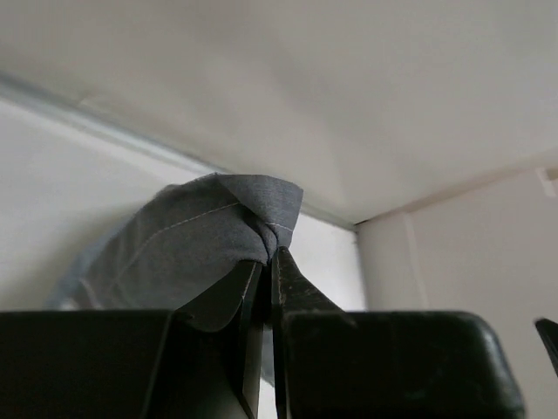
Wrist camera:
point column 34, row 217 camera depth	0.40m
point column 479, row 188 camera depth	0.87m
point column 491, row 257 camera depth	0.82m
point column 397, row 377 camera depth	0.03m
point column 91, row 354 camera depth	0.03m
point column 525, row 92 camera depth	0.55m
